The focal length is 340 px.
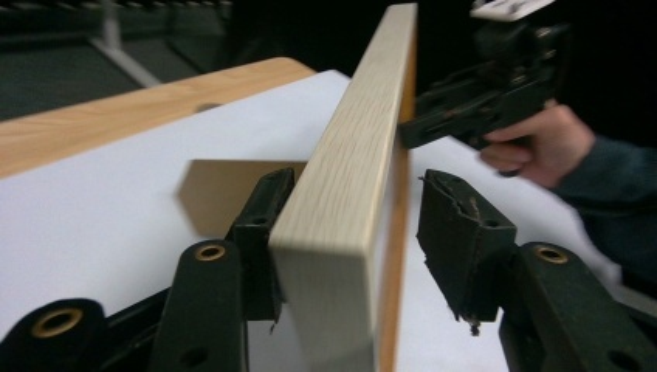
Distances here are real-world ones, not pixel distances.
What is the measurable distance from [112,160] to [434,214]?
0.313 metres

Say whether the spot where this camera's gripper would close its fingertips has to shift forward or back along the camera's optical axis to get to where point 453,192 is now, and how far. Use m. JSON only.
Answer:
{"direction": "back", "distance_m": 0.026}

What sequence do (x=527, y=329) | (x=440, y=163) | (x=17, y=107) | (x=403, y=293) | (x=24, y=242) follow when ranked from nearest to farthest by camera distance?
(x=527, y=329) → (x=24, y=242) → (x=403, y=293) → (x=440, y=163) → (x=17, y=107)

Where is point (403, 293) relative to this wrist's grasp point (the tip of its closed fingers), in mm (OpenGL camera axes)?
(55, -86, -178)

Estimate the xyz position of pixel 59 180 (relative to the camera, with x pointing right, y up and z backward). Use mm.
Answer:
(-220, 5, -273)

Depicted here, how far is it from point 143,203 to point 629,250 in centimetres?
45.5

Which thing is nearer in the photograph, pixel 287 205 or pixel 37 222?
pixel 287 205

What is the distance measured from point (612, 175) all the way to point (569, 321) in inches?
13.06

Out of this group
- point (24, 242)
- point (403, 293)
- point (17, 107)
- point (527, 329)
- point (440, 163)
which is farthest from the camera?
point (17, 107)

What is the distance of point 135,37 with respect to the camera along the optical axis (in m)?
1.774

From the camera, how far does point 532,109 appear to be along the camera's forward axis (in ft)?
0.901

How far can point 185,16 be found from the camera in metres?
2.170

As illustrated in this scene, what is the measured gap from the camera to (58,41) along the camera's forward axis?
5.049 feet

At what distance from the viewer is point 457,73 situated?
1.053 ft

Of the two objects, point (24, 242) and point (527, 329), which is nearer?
point (527, 329)

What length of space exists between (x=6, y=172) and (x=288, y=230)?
1.115ft

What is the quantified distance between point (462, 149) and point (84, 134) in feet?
1.636

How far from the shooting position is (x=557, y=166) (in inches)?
12.41

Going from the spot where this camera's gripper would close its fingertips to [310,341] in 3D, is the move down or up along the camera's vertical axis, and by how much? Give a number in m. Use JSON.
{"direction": "down", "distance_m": 0.033}

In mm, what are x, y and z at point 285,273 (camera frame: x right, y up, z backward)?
(-9, -19, -74)

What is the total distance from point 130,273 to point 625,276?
20.37 inches

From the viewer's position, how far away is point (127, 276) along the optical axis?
23.2 centimetres

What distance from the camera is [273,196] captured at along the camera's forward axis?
0.288 ft

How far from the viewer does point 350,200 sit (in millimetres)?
77

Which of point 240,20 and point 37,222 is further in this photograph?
point 240,20

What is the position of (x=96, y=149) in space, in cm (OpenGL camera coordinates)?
(-21.4, 3.4, -30.9)

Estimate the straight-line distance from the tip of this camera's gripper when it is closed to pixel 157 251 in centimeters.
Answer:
20.1
